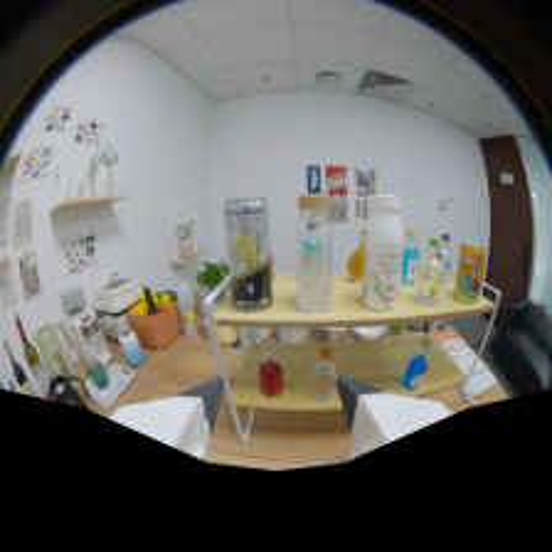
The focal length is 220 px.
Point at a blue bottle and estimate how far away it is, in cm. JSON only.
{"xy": [417, 368], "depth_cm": 28.4}
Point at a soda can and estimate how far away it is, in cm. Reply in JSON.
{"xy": [245, 220], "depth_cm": 24.2}
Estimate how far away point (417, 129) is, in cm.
150.4
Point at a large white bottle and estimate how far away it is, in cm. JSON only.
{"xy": [383, 240], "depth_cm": 23.2}
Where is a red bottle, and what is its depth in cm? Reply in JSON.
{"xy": [272, 375], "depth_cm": 31.4}
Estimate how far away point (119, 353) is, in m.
0.638
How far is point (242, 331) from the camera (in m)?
0.708
